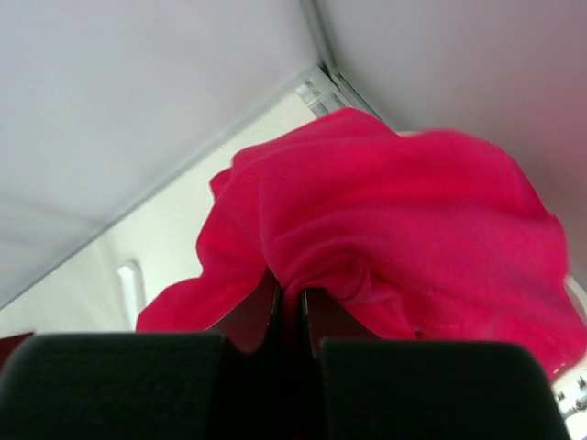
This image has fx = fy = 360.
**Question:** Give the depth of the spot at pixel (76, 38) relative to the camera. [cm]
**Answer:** Roughly 43.8 centimetres.

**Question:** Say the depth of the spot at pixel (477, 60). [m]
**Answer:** It's roughly 0.317 metres from the lens.

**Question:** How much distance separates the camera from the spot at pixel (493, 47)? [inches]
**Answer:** The depth is 11.4 inches.

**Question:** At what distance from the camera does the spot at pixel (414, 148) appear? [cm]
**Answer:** Maybe 14.2 centimetres.

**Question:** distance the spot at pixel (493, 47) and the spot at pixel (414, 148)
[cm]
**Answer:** 21.9 centimetres or so.

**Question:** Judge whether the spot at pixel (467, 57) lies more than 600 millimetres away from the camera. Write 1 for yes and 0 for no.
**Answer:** 0

